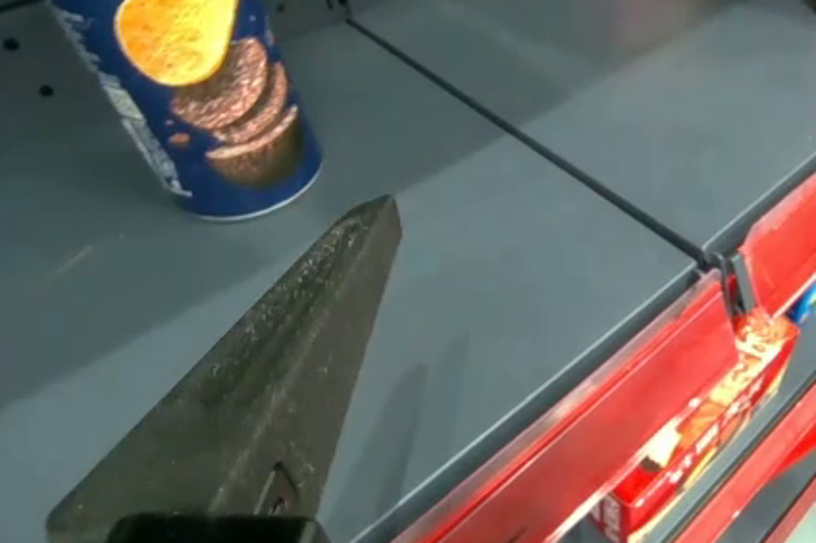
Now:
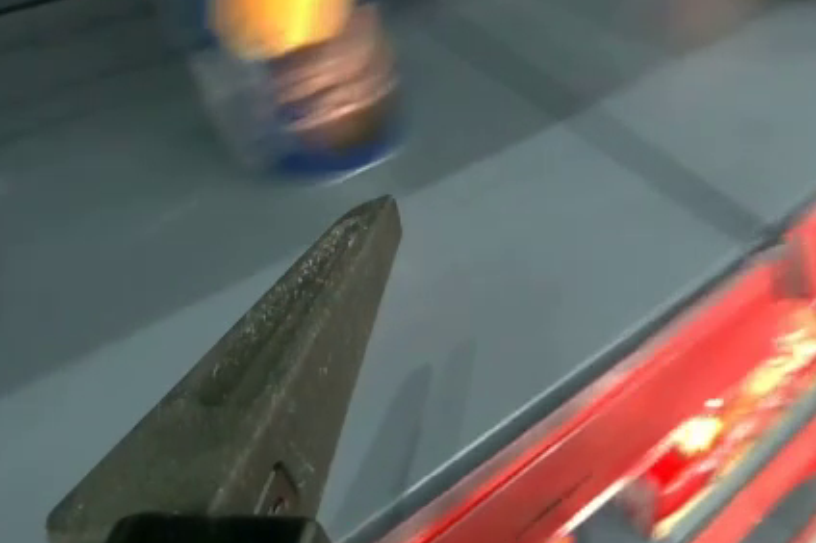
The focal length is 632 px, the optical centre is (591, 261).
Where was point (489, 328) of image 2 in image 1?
[430, 359]
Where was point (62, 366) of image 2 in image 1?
out of view
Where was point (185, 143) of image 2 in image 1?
[104, 173]
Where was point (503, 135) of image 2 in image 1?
[442, 153]
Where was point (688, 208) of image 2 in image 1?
[634, 223]
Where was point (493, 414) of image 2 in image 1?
[434, 453]
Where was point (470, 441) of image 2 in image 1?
[410, 484]
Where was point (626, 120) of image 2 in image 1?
[570, 132]
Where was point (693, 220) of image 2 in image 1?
[640, 235]
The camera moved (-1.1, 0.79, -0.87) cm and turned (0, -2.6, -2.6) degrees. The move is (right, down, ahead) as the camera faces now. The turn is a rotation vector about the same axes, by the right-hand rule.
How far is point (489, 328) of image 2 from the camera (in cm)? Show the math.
In image 1: (430, 359)
Lens distortion: small
With the camera's turn undone = (430, 359) rotated by (0, 2.6, 2.6) degrees = (456, 351)
Disparity in x = 456 - 489 = -33 px
Pixels from centre = 456 - 591 = -135 px
Depth = (focal length * move right - pixels from centre * move ahead) / disparity = (632 * (-1.1) - (-135) * (-0.87)) / (-33) = (-695.2 - 117.45) / (-33) = -812.65 / (-33) = 24.6 cm
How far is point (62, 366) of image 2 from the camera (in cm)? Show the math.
In image 1: out of view, so can't triangulate
Estimated depth: about 23.8 cm
